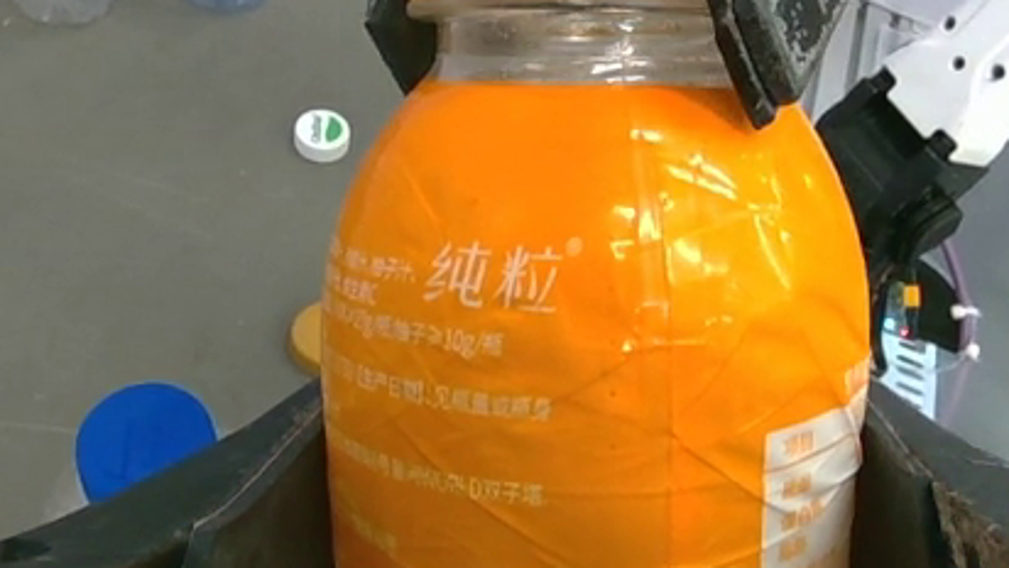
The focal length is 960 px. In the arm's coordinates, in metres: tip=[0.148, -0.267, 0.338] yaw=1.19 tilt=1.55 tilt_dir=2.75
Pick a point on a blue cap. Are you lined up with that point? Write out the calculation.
Blue cap: at (143, 429)
Going straight down, the gripper lands at: (594, 371)
Offset right in the image ≈ -0.085 m
Offset up in the image ≈ 0.024 m (as if seen from straight overhead; perspective puts the point's pixel below the landing spot)
Image right, in the arm's axes = (cos(yaw), sin(yaw)) = (cos(1.19), sin(1.19)) = (0.372, 0.928)
Image up, in the arm's axes = (-sin(yaw), cos(yaw)) = (-0.928, 0.372)
Move = offset right × image right + offset up × image up = -0.085 × (0.372, 0.928) + 0.024 × (-0.928, 0.372) = (-0.054, -0.070) m
Target = tip + move = (0.148, -0.267) + (-0.054, -0.070) = (0.094, -0.337) m
Length of the move = √((-0.054)² + (-0.070)²) = 0.088 m
Lined up (within 0.02 m)? 0.088 ≥ 0.02, so no
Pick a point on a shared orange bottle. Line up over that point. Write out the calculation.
Shared orange bottle: at (601, 295)
Going straight down, the gripper lands at: (594, 371)
Offset right in the image ≈ -0.013 m
Offset up in the image ≈ -0.029 m (as if seen from straight overhead; perspective puts the point's pixel above the landing spot)
Image right, in the arm's axes = (cos(yaw), sin(yaw)) = (cos(1.19), sin(1.19)) = (0.372, 0.928)
Image up, in the arm's axes = (-sin(yaw), cos(yaw)) = (-0.928, 0.372)
Move = offset right × image right + offset up × image up = -0.013 × (0.372, 0.928) + (-0.029) × (-0.928, 0.372) = (0.022, -0.023) m
Target = tip + move = (0.148, -0.267) + (0.022, -0.023) = (0.170, -0.290) m
Length of the move = √(0.022² + (-0.023)²) = 0.032 m
Lined up to begin with (within 0.02 m)? 0.032 ≥ 0.02, so no
